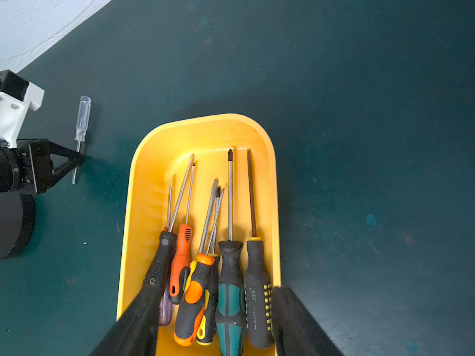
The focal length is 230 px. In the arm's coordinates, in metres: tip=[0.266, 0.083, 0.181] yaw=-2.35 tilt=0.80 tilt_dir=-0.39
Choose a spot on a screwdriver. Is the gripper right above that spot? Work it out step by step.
Screwdriver: pixel (258, 277)
Going straight down, the gripper lands at: (266, 264)
Error right in the picture ≈ -0.007 m
Error up in the picture ≈ -0.011 m
Picture right, in the arm's axes = (cos(yaw), sin(yaw)) = (cos(-2.35), sin(-2.35)) = (-0.703, -0.711)
Picture up, in the arm's axes = (-sin(yaw), cos(yaw)) = (0.711, -0.703)
Move = error right × picture right + error up × picture up = -0.007 × (-0.703, -0.711) + (-0.011) × (0.711, -0.703) = (-0.003, 0.013) m
Target = tip + move = (0.266, 0.083) + (-0.003, 0.013) = (0.263, 0.096) m
Distance to move = √((-0.003)² + 0.013²) = 0.013 m
Lined up (within 0.02 m)? 0.013 < 0.02, so yes
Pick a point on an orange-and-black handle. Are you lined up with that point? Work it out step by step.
Orange-and-black handle: pixel (180, 271)
Going straight down, the gripper lands at: (266, 264)
Error right in the picture ≈ -0.098 m
Error up in the picture ≈ -0.011 m
Picture right, in the arm's axes = (cos(yaw), sin(yaw)) = (cos(-2.35), sin(-2.35)) = (-0.703, -0.711)
Picture up, in the arm's axes = (-sin(yaw), cos(yaw)) = (0.711, -0.703)
Move = error right × picture right + error up × picture up = -0.098 × (-0.703, -0.711) + (-0.011) × (0.711, -0.703) = (0.061, 0.077) m
Target = tip + move = (0.266, 0.083) + (0.061, 0.077) = (0.327, 0.160) m
Distance to move = √(0.061² + 0.077²) = 0.098 m
Lined up (within 0.02 m)? 0.098 ≥ 0.02, so no
